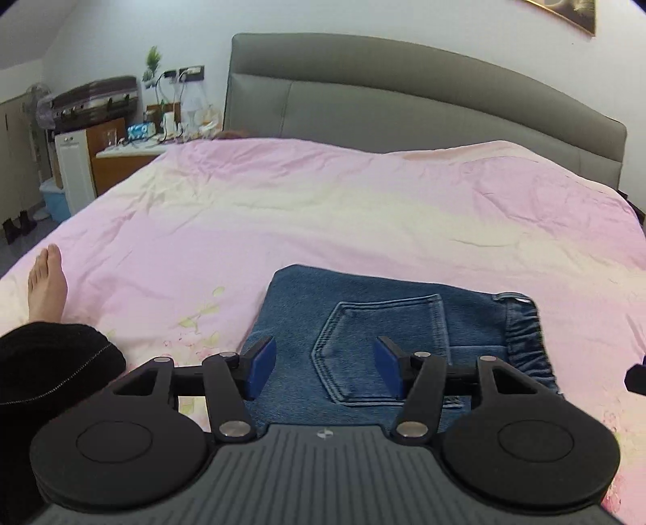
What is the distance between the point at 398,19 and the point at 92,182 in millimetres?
1860

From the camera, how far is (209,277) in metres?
0.455

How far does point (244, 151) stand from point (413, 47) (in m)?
0.847

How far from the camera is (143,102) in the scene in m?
1.443

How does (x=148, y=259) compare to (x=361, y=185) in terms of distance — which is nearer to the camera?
(x=148, y=259)

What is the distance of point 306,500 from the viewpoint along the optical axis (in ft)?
0.134

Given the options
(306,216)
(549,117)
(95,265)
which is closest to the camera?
(95,265)

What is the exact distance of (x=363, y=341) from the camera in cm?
34.1

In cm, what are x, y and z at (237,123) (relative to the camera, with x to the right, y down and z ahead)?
(-42.8, -67.4, 124.8)

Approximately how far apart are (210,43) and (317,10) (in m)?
0.617

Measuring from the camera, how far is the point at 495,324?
321mm

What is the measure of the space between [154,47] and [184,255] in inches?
68.21

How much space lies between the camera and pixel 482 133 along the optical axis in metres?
1.016

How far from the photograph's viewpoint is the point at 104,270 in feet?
1.419

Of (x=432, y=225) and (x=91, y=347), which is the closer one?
(x=91, y=347)

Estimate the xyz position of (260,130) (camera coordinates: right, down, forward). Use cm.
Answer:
(-30.6, -61.0, 121.5)

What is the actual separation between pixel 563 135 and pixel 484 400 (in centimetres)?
148.2

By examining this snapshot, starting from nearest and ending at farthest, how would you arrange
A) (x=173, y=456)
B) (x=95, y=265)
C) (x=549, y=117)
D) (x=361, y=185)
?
(x=173, y=456) < (x=95, y=265) < (x=361, y=185) < (x=549, y=117)

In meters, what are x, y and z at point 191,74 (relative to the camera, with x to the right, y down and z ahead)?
(-0.778, -1.097, 1.313)

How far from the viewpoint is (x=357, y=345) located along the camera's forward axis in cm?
33.9

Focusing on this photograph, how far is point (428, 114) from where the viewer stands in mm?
1046

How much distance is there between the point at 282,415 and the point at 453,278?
384 millimetres
